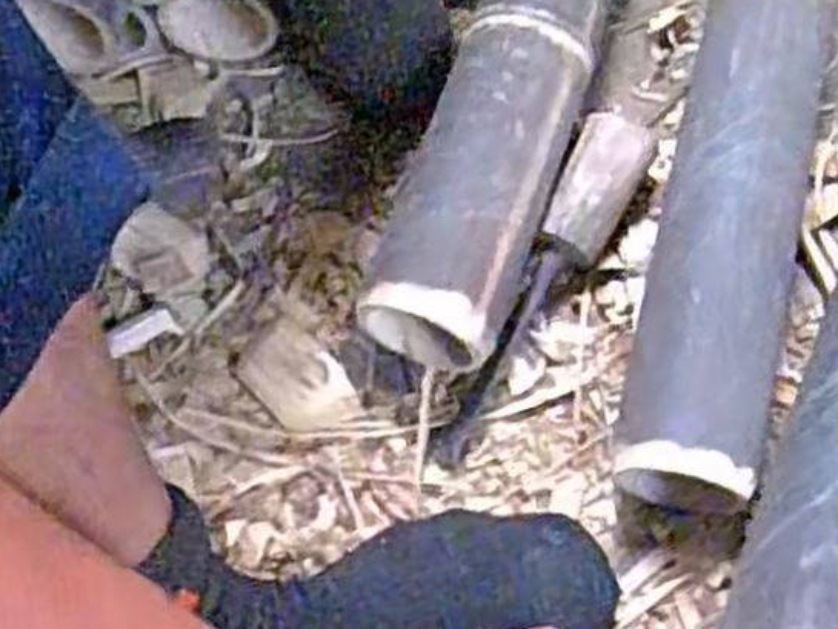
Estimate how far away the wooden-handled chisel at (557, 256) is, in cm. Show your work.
Opposite edges: (622, 112), (450, 468)
Actual size: about 21.0 cm
Size in pixels = sqrt((622 - 450)^2 + (468 - 112)^2) = 395 px
Focal length: about 1140 px
Distance from the camera = focal length * actual size / size in pixels = 1140 * 21.0 / 395 = 60.6 cm
